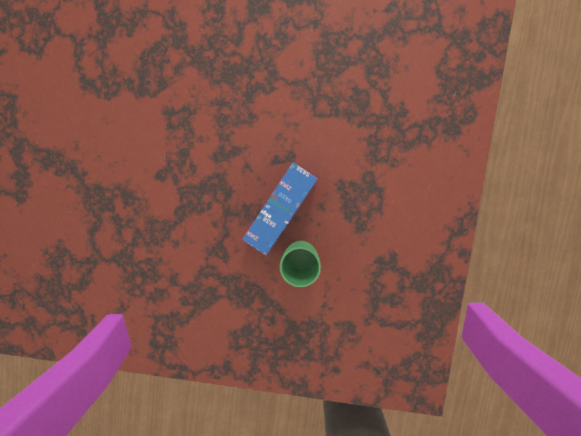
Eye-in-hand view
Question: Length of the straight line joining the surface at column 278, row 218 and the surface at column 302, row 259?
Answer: 6.6 cm

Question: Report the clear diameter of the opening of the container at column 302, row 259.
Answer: 3.7 cm

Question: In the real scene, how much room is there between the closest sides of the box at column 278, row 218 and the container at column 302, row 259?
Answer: 1.4 cm

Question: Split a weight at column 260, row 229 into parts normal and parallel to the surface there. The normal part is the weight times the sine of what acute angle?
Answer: 90°

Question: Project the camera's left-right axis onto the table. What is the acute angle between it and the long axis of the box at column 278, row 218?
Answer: 56°

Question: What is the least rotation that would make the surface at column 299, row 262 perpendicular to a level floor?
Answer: 89°

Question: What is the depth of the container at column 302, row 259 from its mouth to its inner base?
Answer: 5.1 cm

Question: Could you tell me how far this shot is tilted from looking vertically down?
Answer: 6°

